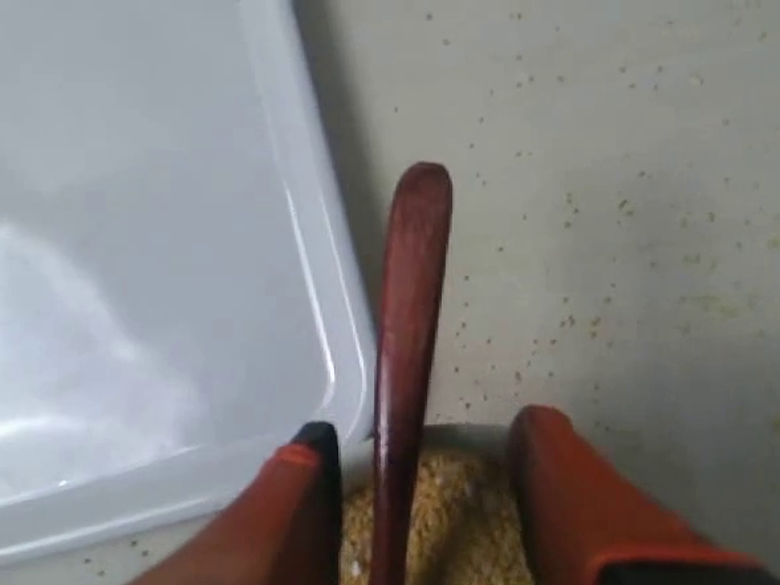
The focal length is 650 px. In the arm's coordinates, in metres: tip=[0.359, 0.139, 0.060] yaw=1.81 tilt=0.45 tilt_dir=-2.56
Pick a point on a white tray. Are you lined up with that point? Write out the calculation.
White tray: pixel (183, 317)
Where the gripper would land: (450, 441)
Offset right in the image ≈ -0.094 m
Offset up in the image ≈ 0.029 m
Image right, in the arm's axes = (cos(yaw), sin(yaw)) = (cos(1.81), sin(1.81)) = (-0.237, 0.972)
Image up, in the arm's axes = (-sin(yaw), cos(yaw)) = (-0.972, -0.237)
Move = offset right * image right + offset up * image up = -0.094 * (-0.237, 0.972) + 0.029 * (-0.972, -0.237) = (-0.006, -0.098) m
Target = tip + move = (0.359, 0.139) + (-0.006, -0.098) = (0.353, 0.041) m
Distance to move = sqrt((-0.006)^2 + (-0.098)^2) = 0.098 m
Lined up (within 0.02 m)? 0.098 >= 0.02, so no
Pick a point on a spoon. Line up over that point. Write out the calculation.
Spoon: pixel (393, 425)
Where the gripper would land: (450, 441)
Offset right in the image ≈ -0.006 m
Offset up in the image ≈ 0.010 m
Image right, in the arm's axes = (cos(yaw), sin(yaw)) = (cos(1.81), sin(1.81)) = (-0.237, 0.972)
Image up, in the arm's axes = (-sin(yaw), cos(yaw)) = (-0.972, -0.237)
Move = offset right * image right + offset up * image up = -0.006 * (-0.237, 0.972) + 0.010 * (-0.972, -0.237) = (-0.008, -0.008) m
Target = tip + move = (0.359, 0.139) + (-0.008, -0.008) = (0.351, 0.131) m
Distance to move = sqrt((-0.008)^2 + (-0.008)^2) = 0.011 m
Lined up before the move (within 0.02 m)? 0.011 < 0.02, so yes
